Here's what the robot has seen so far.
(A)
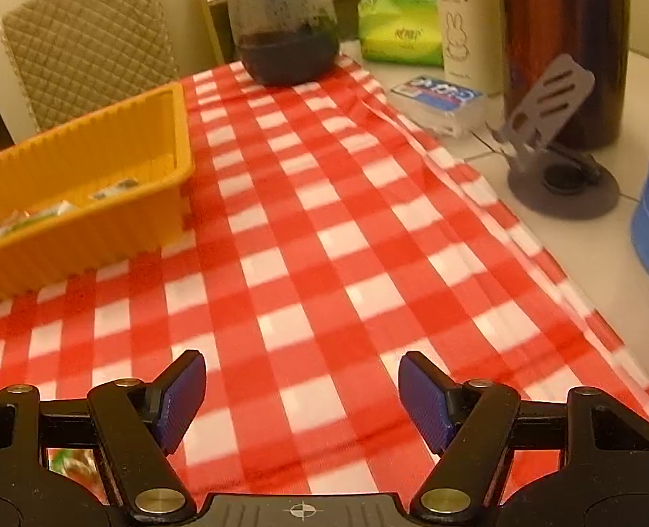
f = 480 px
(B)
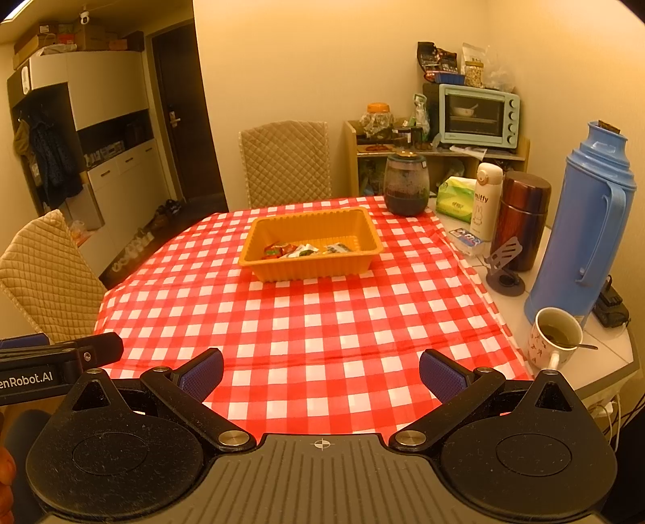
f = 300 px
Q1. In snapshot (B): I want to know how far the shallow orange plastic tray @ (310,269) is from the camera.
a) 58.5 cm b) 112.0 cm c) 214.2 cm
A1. a

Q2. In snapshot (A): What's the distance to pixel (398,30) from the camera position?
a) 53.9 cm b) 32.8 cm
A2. a

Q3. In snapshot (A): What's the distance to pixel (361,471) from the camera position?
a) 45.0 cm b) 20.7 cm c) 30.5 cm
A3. b

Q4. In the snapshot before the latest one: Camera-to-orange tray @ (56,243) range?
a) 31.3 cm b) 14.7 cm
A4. a

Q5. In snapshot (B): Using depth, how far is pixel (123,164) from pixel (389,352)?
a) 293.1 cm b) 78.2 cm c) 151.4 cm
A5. a

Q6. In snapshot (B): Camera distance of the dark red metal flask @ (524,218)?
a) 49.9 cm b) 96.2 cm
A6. a

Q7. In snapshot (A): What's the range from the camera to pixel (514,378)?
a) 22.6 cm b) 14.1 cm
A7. a

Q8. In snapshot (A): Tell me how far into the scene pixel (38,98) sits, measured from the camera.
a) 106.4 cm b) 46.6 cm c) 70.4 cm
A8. a

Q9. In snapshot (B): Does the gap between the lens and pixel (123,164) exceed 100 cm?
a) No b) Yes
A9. b

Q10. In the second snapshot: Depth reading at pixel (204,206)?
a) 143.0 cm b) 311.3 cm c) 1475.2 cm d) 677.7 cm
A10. b

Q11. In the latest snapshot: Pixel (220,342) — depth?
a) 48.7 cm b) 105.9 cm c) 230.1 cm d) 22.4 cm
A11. a

